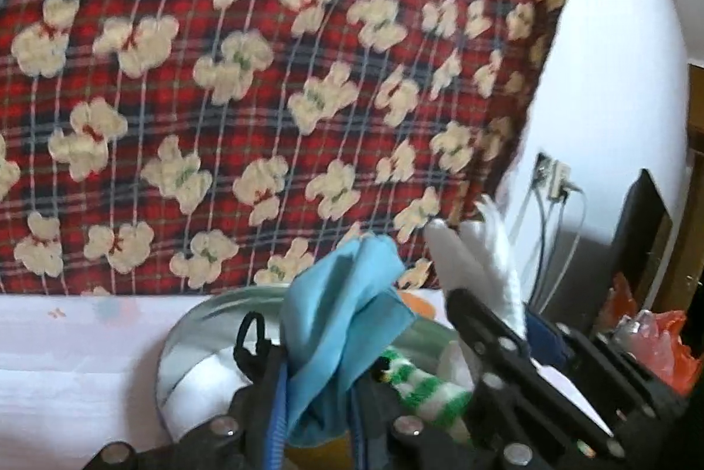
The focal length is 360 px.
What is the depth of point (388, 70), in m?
0.366
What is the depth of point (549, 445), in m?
0.083
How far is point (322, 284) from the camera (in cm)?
11.8
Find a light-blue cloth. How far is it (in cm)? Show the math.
Location: (344, 312)
Opposite edges: (284, 345), (397, 337)
Span in pixels = √((397 - 284)² + (345 - 337)²) = 113 px
Actual span ≈ 3.6 cm
Depth = focal length × actual span / span in pixels = 360 × 3.6 / 113 = 11.5 cm
